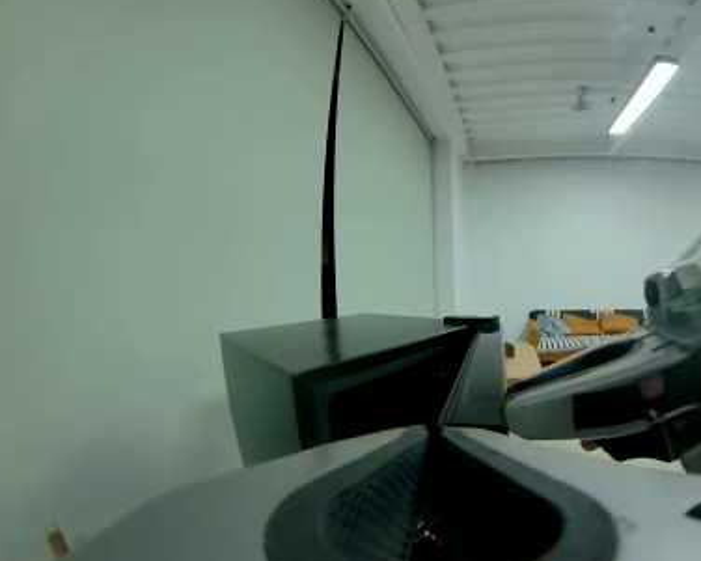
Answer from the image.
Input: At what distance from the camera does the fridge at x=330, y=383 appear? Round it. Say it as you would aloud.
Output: One foot
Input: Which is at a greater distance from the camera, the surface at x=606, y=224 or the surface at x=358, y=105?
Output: The surface at x=606, y=224
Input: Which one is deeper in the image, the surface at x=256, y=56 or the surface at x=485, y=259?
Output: The surface at x=485, y=259
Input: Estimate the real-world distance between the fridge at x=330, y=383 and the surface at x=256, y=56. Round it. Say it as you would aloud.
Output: Four feet
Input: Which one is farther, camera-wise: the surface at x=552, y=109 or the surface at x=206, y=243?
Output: The surface at x=552, y=109
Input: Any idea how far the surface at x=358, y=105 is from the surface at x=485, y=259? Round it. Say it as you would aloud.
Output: Nine feet
